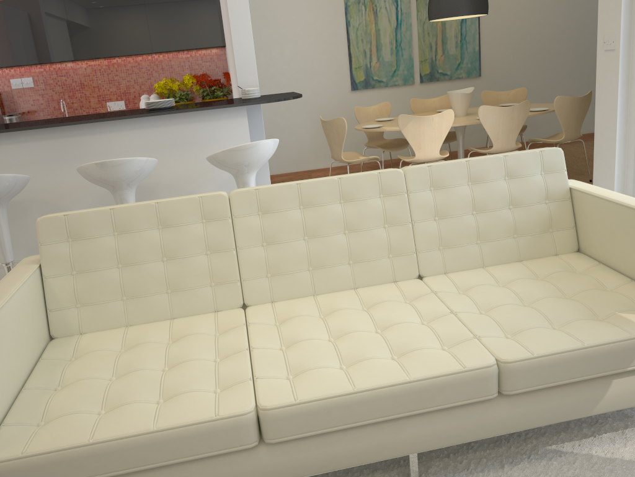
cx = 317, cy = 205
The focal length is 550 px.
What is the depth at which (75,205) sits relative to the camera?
3605 millimetres

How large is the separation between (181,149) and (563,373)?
105 inches

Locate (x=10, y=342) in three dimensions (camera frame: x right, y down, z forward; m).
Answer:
(-1.04, 0.46, 1.86)

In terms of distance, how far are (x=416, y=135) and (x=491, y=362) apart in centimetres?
337

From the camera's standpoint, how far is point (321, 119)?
540 centimetres

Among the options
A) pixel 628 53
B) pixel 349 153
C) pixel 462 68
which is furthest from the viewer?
pixel 462 68

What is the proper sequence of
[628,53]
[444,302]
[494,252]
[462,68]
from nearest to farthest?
[444,302]
[494,252]
[628,53]
[462,68]

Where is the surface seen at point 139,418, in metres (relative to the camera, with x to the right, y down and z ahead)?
(-0.54, 0.64, 1.65)

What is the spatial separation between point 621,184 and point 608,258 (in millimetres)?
2244

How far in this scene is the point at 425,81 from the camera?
276 inches

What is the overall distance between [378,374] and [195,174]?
231cm

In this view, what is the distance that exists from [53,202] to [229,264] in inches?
73.1

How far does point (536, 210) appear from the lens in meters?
2.54

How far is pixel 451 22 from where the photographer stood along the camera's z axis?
688 centimetres

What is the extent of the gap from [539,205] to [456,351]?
1018mm

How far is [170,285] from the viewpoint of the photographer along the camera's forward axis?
7.53 feet

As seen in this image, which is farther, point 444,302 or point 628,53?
point 628,53

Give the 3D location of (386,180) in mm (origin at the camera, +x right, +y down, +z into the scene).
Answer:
(305, -114, 2443)

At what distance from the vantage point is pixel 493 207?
8.24 feet

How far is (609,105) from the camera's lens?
420 cm

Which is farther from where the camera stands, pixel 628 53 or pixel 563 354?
pixel 628 53

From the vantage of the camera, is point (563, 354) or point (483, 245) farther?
point (483, 245)

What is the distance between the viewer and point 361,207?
242 centimetres
